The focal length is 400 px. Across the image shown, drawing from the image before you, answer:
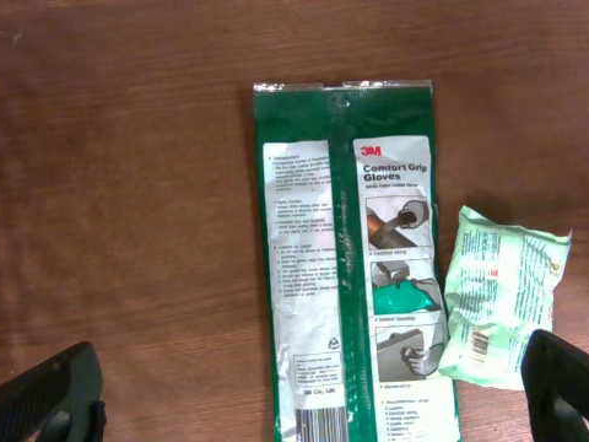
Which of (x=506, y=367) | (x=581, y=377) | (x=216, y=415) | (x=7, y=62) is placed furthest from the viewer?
(x=7, y=62)

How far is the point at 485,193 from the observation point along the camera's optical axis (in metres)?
0.316

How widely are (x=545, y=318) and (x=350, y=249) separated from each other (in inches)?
5.63

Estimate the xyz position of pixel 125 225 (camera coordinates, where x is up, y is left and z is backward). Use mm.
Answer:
(-3, 131, -311)

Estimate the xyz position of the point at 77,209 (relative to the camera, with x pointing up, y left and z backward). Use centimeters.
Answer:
(0.9, 16.8, -31.2)

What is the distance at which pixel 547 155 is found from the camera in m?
0.319

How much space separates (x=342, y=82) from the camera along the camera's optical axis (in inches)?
12.57

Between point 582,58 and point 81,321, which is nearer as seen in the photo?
point 81,321

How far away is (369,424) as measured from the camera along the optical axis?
0.282 meters

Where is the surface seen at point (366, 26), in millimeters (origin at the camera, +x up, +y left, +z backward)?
(163, -60, -331)

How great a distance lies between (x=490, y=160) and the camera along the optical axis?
31.9 cm

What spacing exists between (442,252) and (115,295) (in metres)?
0.255

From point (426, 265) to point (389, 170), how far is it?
0.076 metres

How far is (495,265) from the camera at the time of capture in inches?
10.85

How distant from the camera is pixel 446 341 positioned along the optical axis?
0.285m

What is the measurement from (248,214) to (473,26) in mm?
246

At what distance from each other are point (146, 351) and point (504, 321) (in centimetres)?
26.4

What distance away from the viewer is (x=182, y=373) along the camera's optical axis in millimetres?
300

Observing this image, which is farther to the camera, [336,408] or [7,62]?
[7,62]

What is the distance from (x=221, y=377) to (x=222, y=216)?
0.122 meters

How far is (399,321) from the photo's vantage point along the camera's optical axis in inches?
11.33

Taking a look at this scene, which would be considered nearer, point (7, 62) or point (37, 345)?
point (37, 345)

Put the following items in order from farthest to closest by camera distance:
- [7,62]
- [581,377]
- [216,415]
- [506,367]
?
[7,62]
[216,415]
[506,367]
[581,377]
